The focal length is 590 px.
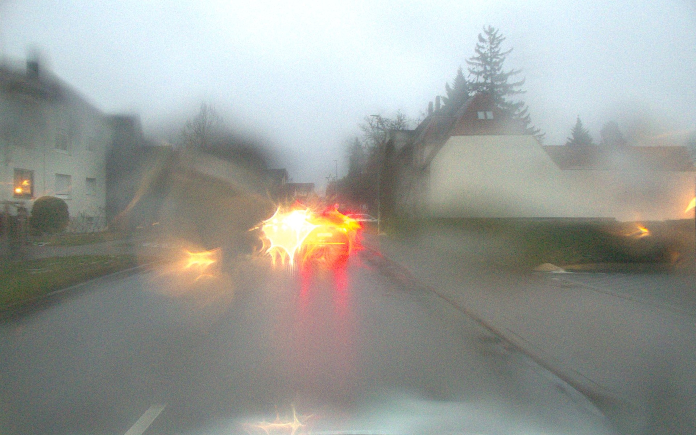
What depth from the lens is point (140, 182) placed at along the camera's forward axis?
176ft

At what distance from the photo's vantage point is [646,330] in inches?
288

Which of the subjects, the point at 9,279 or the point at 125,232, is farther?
the point at 125,232

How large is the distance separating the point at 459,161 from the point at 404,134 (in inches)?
771

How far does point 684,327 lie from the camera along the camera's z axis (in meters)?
7.37

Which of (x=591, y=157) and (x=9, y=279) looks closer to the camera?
(x=9, y=279)

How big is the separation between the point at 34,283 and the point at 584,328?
33.8 ft

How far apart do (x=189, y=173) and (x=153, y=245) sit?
23.4 m

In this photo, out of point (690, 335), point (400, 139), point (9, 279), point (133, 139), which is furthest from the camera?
point (400, 139)

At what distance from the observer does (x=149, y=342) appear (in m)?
7.17

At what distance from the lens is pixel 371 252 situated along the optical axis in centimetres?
2012

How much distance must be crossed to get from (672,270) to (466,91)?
59.1 m

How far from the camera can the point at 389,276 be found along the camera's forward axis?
15.0 meters

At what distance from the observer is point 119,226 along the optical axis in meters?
46.9

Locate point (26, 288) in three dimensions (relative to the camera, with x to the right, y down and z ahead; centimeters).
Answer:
(-625, 135, 1118)

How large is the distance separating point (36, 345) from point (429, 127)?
4001 centimetres

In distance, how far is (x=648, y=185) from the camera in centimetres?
4220

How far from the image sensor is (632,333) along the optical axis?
7246 mm

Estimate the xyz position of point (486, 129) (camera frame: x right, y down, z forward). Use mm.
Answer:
(9669, -5864, 42660)

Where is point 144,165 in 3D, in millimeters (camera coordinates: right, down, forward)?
(-18977, -4231, 53129)

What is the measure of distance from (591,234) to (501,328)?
25.2 feet

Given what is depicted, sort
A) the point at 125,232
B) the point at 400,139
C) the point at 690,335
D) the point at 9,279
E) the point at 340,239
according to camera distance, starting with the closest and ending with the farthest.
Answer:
the point at 690,335
the point at 9,279
the point at 340,239
the point at 125,232
the point at 400,139

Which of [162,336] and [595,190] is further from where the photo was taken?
[595,190]
